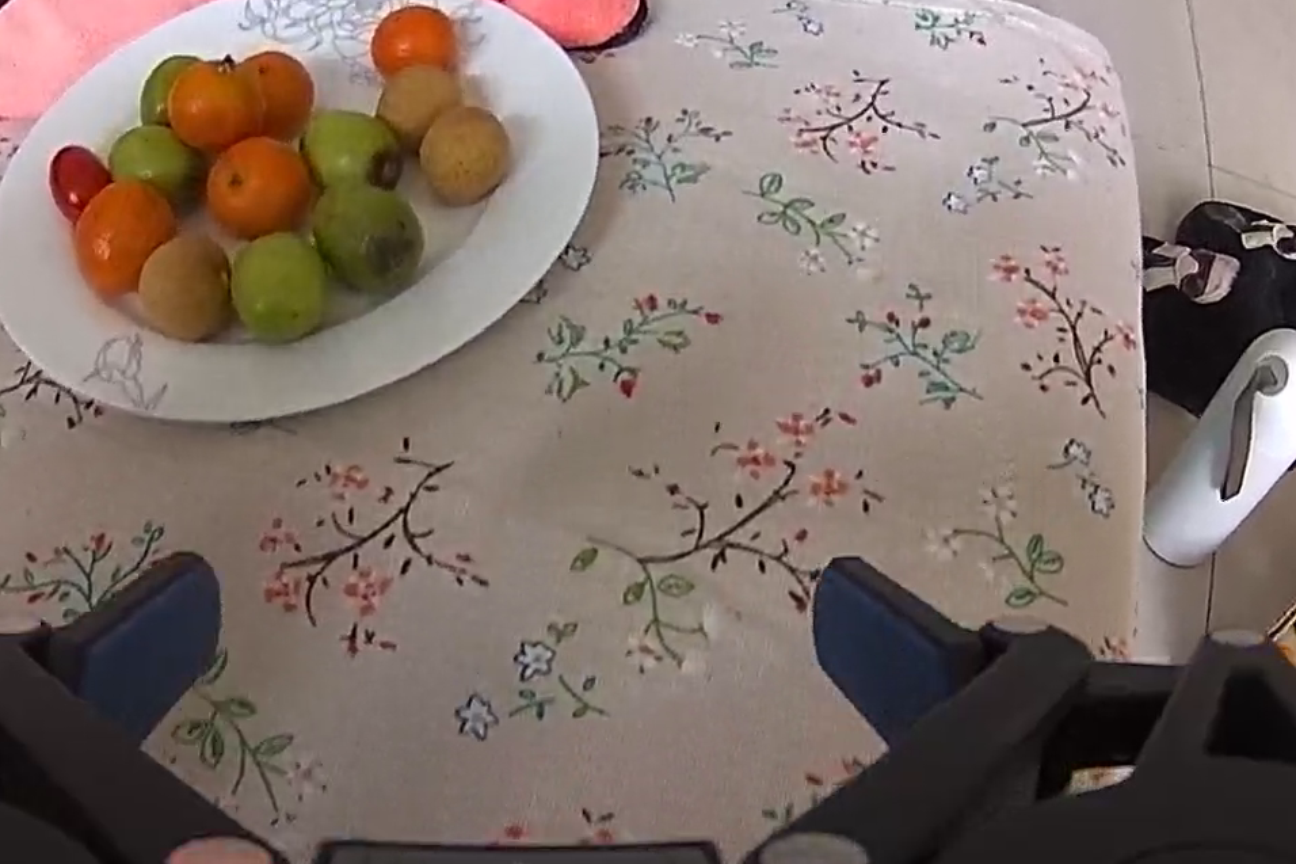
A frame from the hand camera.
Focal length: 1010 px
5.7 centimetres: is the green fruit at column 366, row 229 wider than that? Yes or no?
no
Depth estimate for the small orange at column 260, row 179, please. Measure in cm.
roughly 29.1 centimetres
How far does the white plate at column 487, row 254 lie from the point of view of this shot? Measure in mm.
roughly 290 millimetres
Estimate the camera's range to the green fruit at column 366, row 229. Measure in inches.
roughly 10.9 inches
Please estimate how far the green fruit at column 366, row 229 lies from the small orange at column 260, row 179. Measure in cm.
roughly 4.1 centimetres
